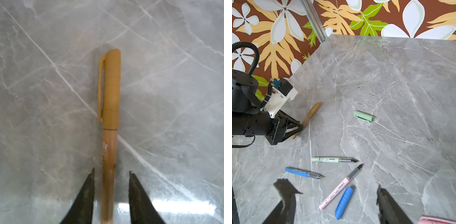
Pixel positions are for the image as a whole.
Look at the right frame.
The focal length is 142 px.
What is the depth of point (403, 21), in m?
0.444
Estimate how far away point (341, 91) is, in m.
0.469
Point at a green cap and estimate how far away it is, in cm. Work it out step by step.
Pixel: (364, 116)
Endpoints: (353, 112), (374, 119)
Size in pixels = √((374 − 353)² + (119 − 112)²) = 22 px
Real size ≈ 5.8 cm
Distance from the camera = focal length × real size ÷ size in pixels = 142 × 5.8 ÷ 22 = 37.4 cm
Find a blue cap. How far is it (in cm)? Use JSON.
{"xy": [344, 202], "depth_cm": 27.6}
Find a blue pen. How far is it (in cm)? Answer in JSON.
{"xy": [304, 172], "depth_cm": 35.3}
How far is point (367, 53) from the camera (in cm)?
51.6
